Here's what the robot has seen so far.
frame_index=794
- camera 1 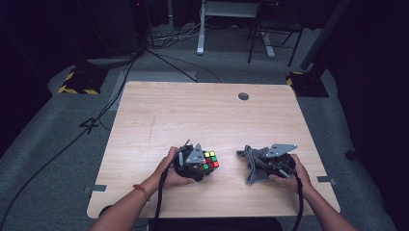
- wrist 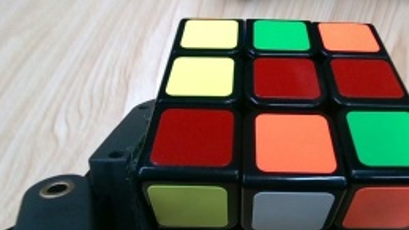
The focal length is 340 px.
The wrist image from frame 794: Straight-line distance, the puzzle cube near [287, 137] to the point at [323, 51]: 0.03 meters.
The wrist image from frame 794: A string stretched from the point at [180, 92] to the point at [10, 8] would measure 0.23 meters.
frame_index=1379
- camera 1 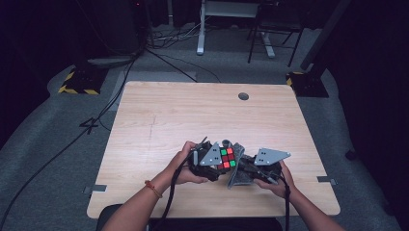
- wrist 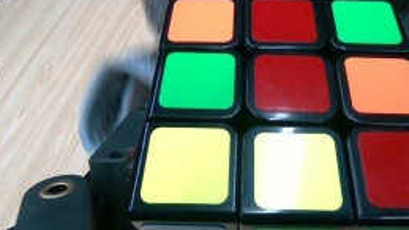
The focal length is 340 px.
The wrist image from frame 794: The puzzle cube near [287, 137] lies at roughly 0.07 meters from the camera.
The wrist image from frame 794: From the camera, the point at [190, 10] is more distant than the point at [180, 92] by 0.13 meters.
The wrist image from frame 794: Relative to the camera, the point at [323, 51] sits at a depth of 0.09 meters.
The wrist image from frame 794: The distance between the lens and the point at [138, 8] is 0.23 meters.
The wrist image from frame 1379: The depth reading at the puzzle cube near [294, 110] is 0.07 meters.
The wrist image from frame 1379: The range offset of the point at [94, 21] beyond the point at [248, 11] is 0.31 meters.
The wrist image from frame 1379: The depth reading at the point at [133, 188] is 0.07 meters.
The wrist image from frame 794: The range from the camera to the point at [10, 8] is 0.26 meters.
